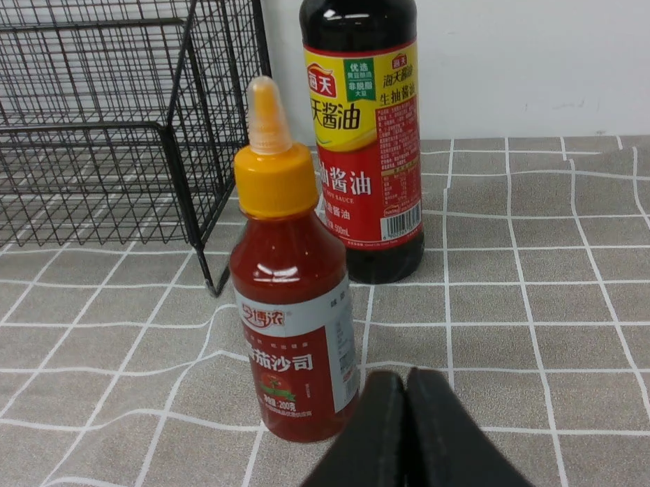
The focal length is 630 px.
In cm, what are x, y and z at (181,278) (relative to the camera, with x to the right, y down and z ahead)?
(-9.7, 2.4, 43.9)

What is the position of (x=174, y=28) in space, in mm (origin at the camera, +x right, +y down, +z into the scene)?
(-130, -188, 566)

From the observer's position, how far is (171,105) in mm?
362

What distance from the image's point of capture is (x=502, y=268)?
0.418m

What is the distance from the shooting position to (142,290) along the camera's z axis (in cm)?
43.2

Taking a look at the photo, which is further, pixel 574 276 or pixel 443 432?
pixel 574 276

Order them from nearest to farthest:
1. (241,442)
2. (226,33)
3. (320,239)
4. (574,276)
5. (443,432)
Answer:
(443,432) < (320,239) < (241,442) < (574,276) < (226,33)

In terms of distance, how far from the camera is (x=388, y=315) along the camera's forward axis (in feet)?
1.278

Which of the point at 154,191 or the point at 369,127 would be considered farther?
the point at 154,191

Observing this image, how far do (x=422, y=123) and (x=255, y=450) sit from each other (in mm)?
364

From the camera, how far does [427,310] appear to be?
390 mm

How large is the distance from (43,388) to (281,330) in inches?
6.89

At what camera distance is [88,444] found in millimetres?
331

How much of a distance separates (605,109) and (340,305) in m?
0.398

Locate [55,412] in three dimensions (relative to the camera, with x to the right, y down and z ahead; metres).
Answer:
(-0.143, 0.090, 0.350)

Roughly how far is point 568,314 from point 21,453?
310 millimetres

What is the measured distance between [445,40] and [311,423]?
0.364 m

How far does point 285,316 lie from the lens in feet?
0.860

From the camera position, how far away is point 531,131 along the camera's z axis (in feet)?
1.883

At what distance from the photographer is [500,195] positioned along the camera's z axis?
0.494 m

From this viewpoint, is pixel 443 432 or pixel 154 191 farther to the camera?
pixel 154 191

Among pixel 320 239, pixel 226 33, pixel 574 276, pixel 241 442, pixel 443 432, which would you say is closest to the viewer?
pixel 443 432

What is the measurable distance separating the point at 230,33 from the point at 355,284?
0.752 ft
